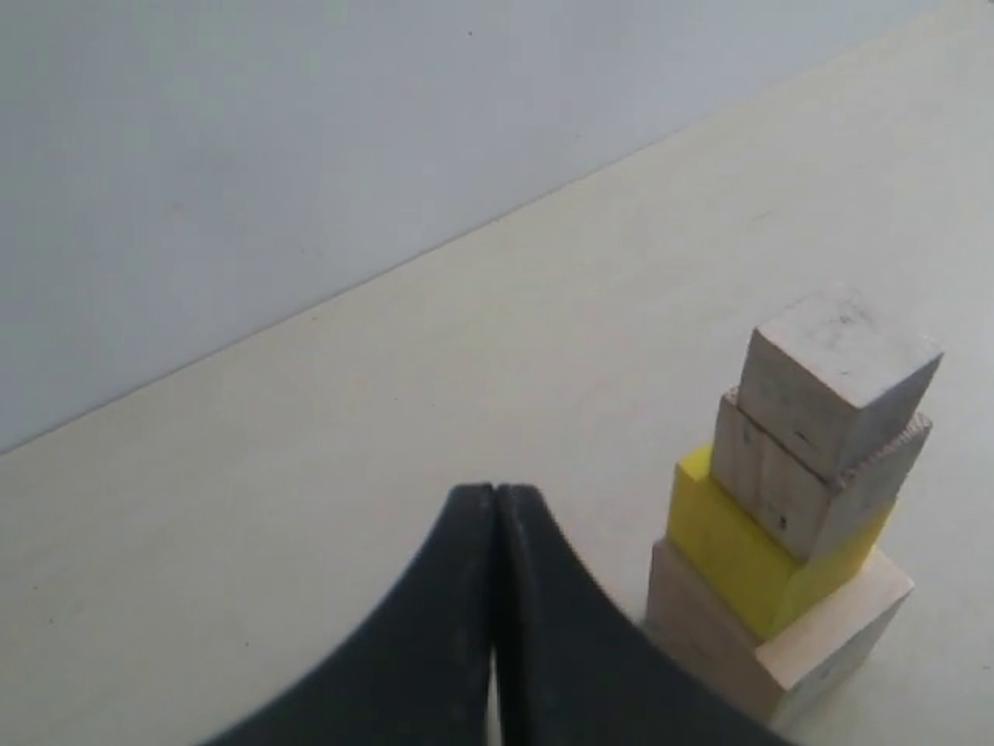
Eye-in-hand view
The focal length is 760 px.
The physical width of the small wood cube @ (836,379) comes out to 5.8 cm.
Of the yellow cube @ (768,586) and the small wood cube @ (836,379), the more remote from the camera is the yellow cube.
